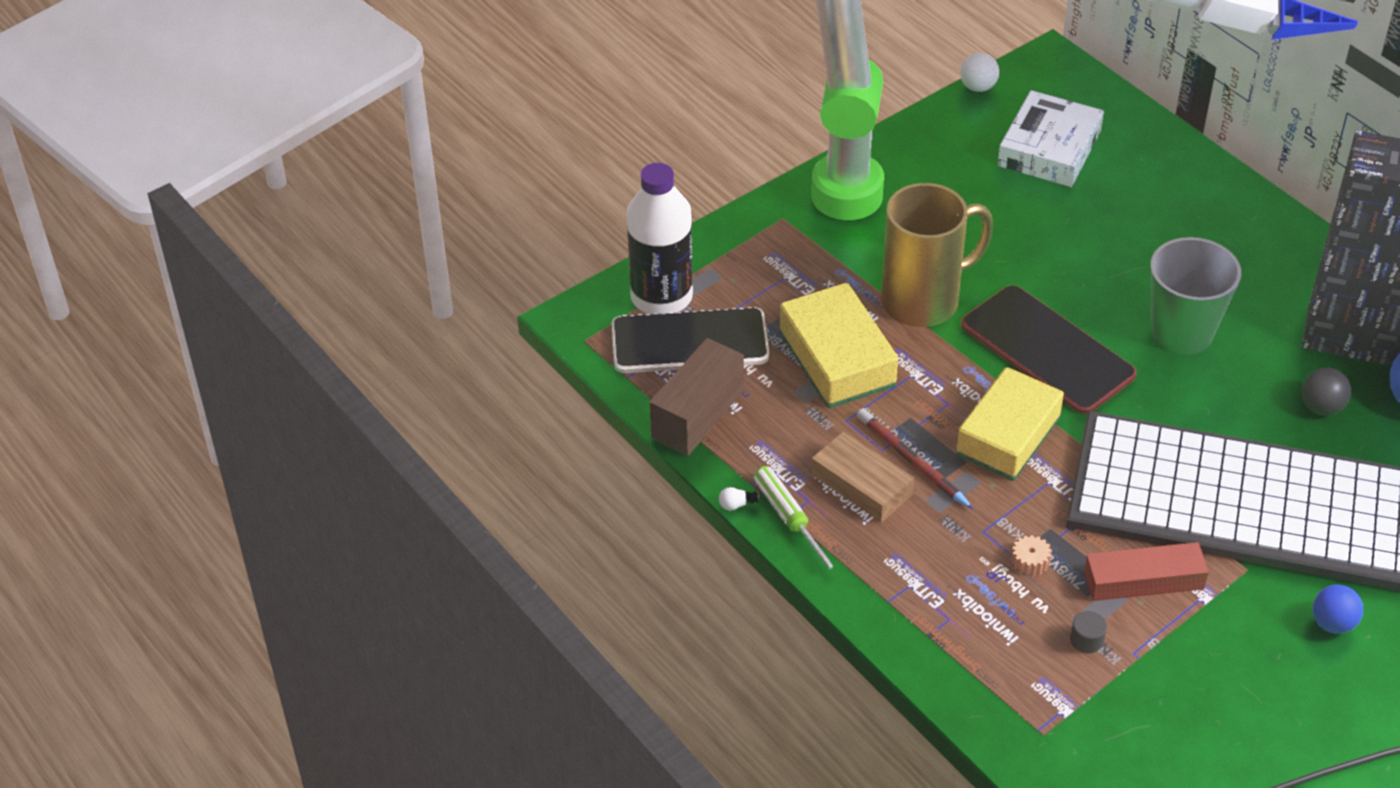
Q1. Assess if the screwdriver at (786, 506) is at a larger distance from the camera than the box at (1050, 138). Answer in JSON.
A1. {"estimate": false}

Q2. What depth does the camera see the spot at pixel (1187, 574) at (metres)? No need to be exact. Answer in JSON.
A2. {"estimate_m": 1.9}

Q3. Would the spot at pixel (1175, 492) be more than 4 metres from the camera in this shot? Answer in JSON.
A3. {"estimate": false}

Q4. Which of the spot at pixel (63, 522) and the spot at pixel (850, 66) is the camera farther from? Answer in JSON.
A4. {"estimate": "spot at pixel (63, 522)"}

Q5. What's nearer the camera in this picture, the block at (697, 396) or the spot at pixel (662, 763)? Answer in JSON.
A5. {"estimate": "spot at pixel (662, 763)"}

